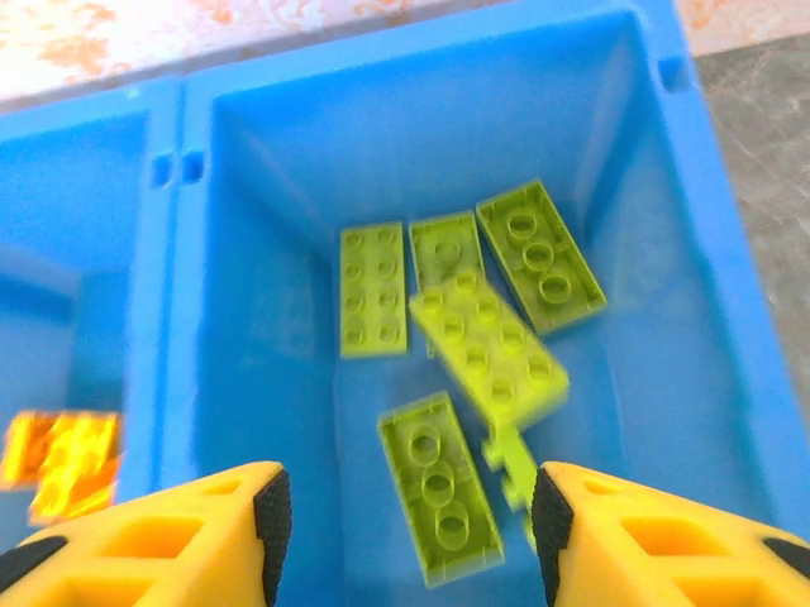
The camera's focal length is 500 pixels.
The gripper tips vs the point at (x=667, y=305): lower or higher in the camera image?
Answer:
Lower
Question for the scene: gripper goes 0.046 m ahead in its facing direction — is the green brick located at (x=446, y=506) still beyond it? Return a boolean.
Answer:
True
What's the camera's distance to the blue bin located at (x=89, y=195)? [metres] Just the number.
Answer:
0.203
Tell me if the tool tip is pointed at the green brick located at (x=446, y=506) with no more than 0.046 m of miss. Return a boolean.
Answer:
False
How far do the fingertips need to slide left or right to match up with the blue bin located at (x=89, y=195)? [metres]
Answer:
left 0.133
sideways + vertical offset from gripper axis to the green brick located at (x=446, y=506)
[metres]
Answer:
right 0.014 / down 0.084
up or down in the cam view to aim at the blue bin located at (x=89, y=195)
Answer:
up
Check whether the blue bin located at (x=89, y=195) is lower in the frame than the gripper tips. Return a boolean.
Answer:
False
